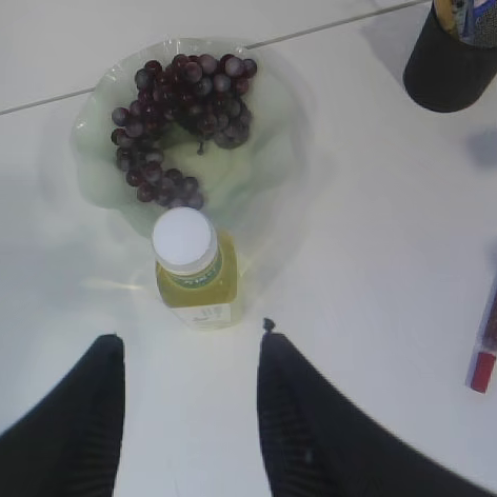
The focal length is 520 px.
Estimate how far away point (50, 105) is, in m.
0.613
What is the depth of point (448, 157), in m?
0.523
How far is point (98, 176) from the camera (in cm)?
52.7
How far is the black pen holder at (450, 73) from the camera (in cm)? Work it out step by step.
Physical size ~ 7.6 cm
Edges: (413, 50), (489, 82)
Size in the image = sqrt((489 - 413)**2 + (82 - 50)**2) = 82 px
Depth = focal length * physical size / size in the image = 520 * 7.6 / 82 = 48.2 cm
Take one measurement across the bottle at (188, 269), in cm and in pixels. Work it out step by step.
Physical size ~ 6.0 cm
Edges: (155, 273), (236, 264)
Size in the image = sqrt((236 - 155)**2 + (273 - 264)**2) = 81 px
